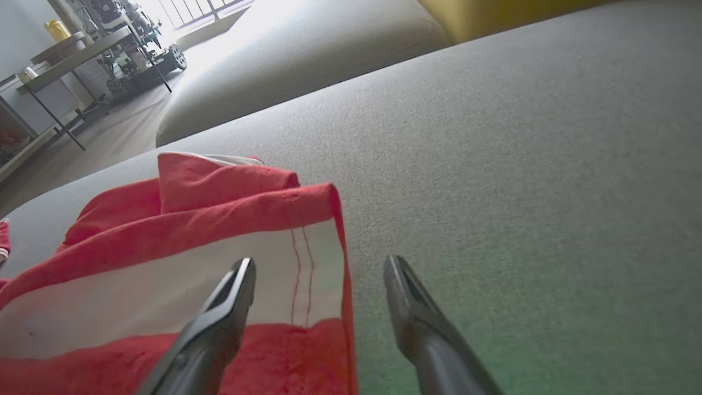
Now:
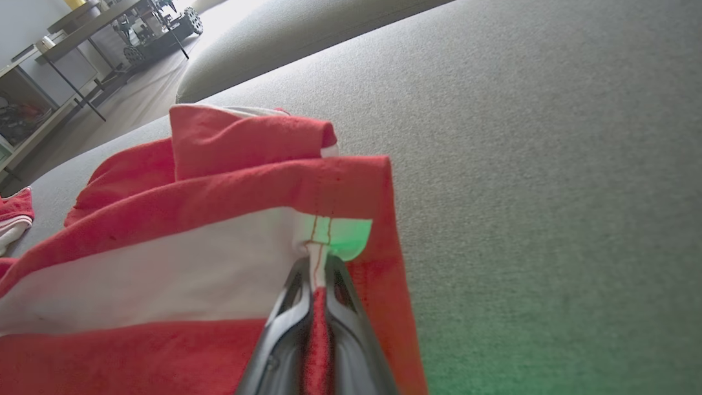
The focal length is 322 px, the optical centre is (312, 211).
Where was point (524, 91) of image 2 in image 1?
[447, 150]
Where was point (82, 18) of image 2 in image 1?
[66, 50]
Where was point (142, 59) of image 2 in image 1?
[125, 91]
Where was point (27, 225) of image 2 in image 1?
[3, 258]
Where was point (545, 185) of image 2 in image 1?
[453, 231]
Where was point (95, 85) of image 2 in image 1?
[77, 114]
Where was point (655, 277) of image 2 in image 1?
[526, 308]
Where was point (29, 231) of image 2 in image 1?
[5, 263]
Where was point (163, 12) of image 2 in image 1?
[147, 48]
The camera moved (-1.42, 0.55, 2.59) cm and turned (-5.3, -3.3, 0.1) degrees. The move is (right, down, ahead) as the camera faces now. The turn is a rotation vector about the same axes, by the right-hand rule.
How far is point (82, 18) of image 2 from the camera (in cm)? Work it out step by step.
In image 1: (66, 50)
Lens distortion: too large to triangulate
Depth by eye ≈ 223.3 cm
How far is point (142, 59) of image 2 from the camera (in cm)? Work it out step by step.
In image 1: (125, 91)
Lens distortion: small
Without the rotation = (125, 91) rotated by (5.3, 3.3, -0.1) degrees = (142, 61)
Parallax in y = 61 - 59 = 2 px, too small to triangulate
Depth by eye ≈ 248.1 cm
